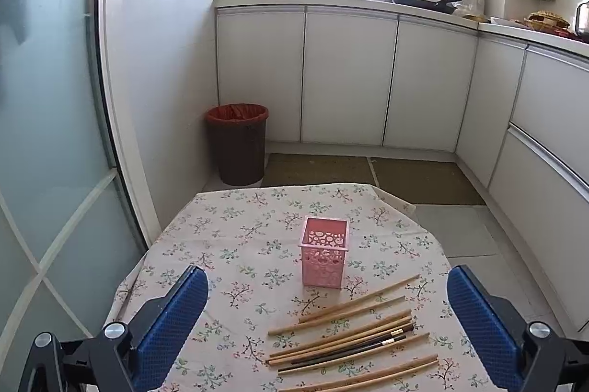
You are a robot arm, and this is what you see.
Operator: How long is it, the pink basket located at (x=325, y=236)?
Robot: 11.8 cm
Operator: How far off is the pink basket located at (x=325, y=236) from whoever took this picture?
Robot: 51.4 cm
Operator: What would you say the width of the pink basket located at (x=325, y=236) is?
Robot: 6.8 cm
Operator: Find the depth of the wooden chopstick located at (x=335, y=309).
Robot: 44.9 cm
